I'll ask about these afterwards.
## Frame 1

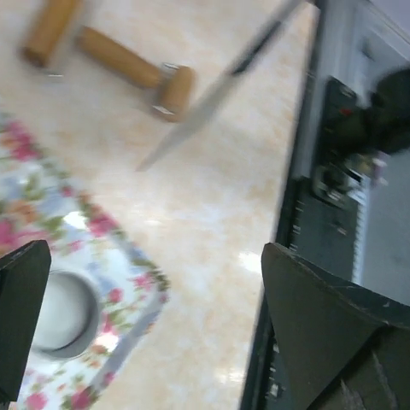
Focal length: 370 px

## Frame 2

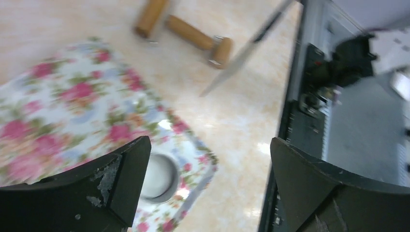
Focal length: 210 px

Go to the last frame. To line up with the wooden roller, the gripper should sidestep left.
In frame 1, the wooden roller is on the left.
